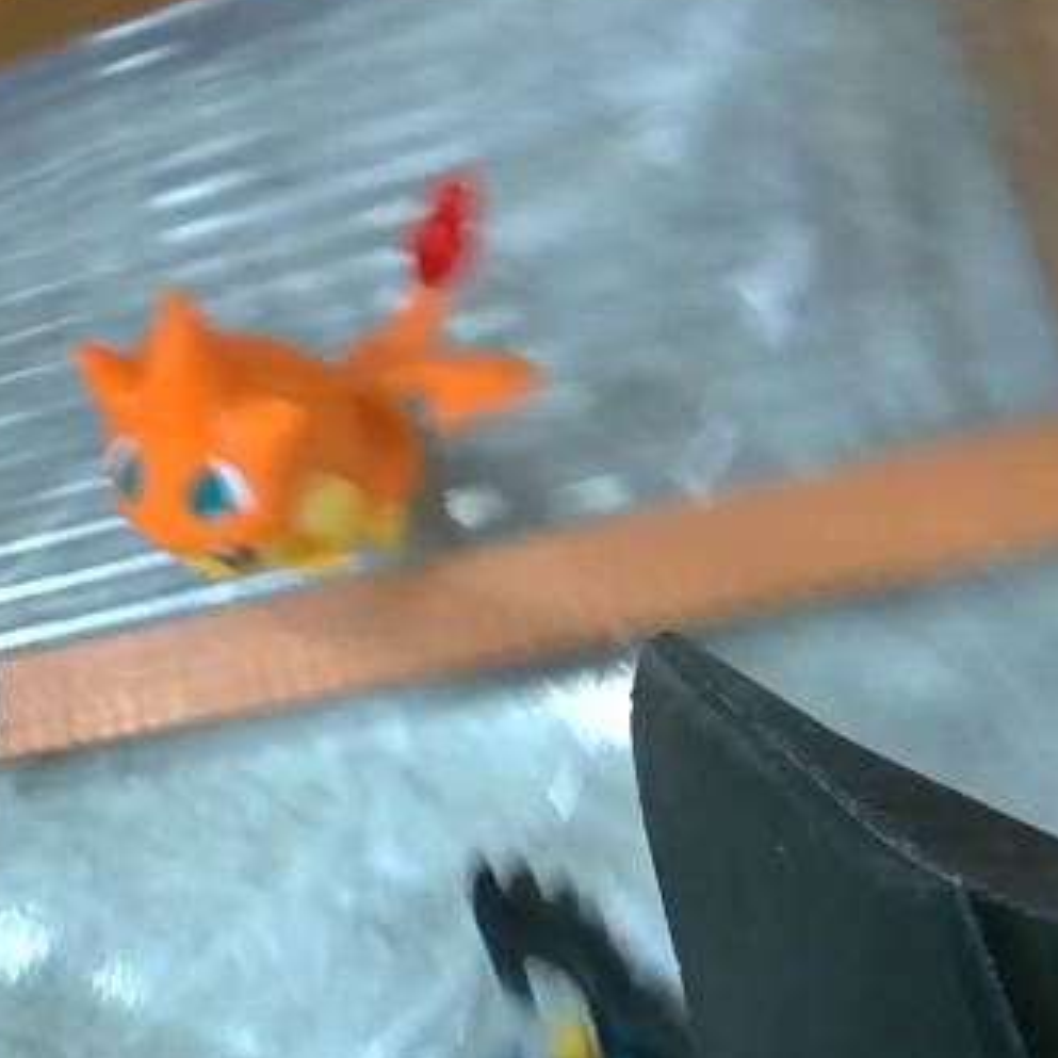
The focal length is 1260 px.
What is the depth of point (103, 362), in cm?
19.1
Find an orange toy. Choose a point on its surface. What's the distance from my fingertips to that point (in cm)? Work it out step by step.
Where the fingertips would meet: at (302, 664), depth: about 14.9 cm
Orange toy: at (263, 452), depth: about 18.2 cm
Ahead = object depth - fingertip depth = 18.2 - 14.9 = 3.3 cm
Right of the fingertips: about -0.7 cm
Down from the fingertips: about -2.7 cm
Distance = sqrt(ahead^2 + right^2 + down^2) = sqrt(3.3^2 + (-0.7)^2 + (-2.7)^2) = 4.3 cm
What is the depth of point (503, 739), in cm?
23.9
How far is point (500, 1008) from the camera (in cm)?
22.7
